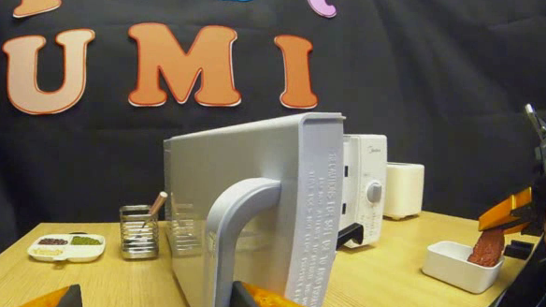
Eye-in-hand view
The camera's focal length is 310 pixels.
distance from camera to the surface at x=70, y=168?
76.4 centimeters
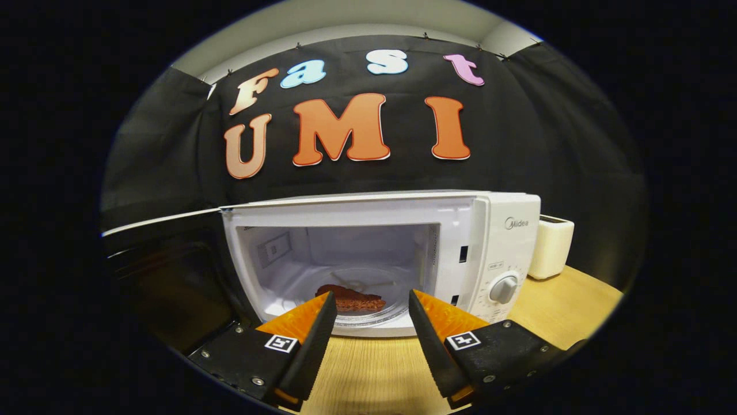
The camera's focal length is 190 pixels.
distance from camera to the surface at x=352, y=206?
18.9 centimeters
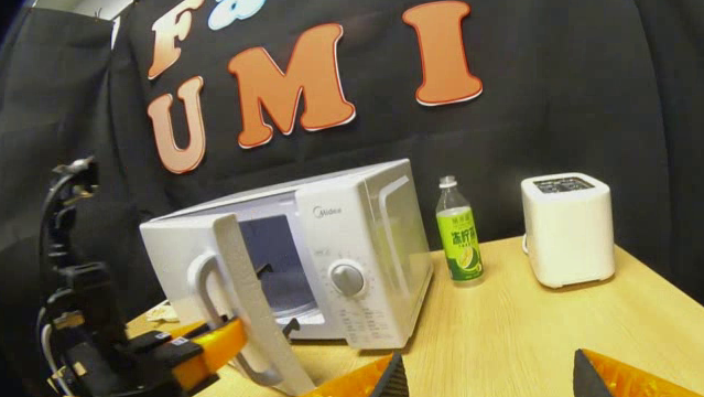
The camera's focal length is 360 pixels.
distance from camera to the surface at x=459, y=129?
77.4 centimeters
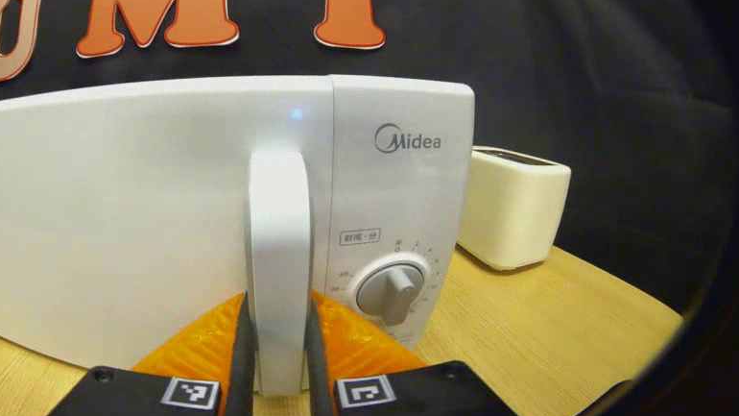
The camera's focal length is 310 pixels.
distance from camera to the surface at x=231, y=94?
9.9 centimeters
